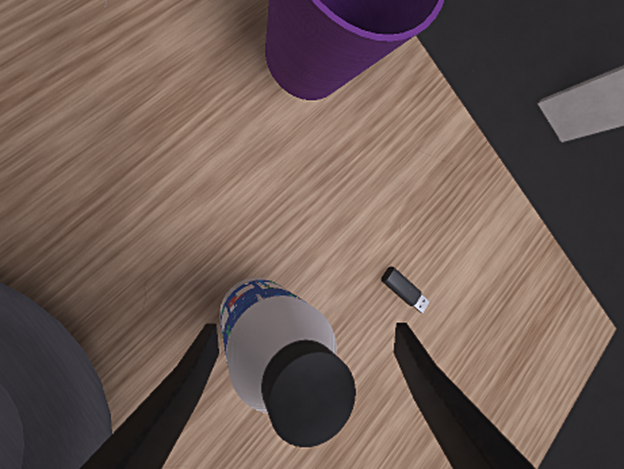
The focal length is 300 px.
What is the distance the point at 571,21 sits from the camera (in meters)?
1.437

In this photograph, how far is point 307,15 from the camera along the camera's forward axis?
0.451ft

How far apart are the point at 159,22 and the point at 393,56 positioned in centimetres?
17.9

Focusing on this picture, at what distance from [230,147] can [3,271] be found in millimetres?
148

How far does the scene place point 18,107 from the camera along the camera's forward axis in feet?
0.553

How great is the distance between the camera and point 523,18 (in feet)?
4.364

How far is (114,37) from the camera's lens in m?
0.185

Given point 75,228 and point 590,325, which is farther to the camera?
point 590,325

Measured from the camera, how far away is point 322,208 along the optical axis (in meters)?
0.230

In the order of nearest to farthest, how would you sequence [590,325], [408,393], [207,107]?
[207,107]
[408,393]
[590,325]

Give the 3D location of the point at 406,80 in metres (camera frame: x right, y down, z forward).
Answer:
(0.081, -0.131, 0.257)

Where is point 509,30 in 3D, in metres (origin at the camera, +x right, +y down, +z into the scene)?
(0.846, -0.874, 1.302)

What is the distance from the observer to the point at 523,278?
0.300 metres

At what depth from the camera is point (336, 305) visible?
233 millimetres

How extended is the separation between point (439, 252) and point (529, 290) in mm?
117

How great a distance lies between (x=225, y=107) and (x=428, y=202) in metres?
0.181

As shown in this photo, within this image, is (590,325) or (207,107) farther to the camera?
(590,325)
